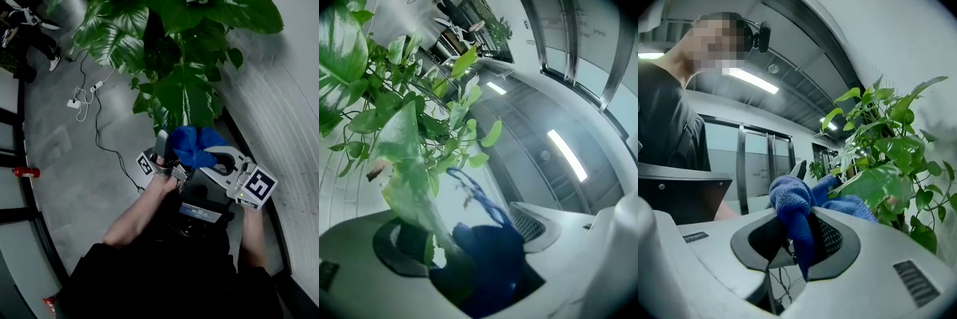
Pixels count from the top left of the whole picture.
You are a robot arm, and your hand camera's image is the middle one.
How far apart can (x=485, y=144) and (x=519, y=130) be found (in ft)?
8.335

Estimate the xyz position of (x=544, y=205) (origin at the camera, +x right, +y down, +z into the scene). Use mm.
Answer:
(1374, 950, 1622)

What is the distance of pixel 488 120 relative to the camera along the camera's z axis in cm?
283.2

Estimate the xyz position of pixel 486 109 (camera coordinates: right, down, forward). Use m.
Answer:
(0.302, -1.707, 2.974)

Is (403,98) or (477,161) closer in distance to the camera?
(403,98)

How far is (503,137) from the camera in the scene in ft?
8.028

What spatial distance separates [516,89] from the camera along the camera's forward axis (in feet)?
9.931

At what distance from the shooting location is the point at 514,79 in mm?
3196

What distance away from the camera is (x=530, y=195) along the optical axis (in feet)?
5.946

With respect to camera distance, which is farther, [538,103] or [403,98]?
[538,103]

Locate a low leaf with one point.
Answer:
(408, 164)

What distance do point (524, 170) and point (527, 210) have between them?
2179 mm

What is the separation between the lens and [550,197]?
162.2cm

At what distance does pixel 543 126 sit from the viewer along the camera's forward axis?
232.2 centimetres

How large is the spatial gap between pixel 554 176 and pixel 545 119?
64.35 inches

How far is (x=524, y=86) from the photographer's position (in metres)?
2.898

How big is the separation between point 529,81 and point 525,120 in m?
1.664

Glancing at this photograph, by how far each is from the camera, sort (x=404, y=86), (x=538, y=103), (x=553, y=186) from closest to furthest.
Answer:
(x=404, y=86), (x=553, y=186), (x=538, y=103)
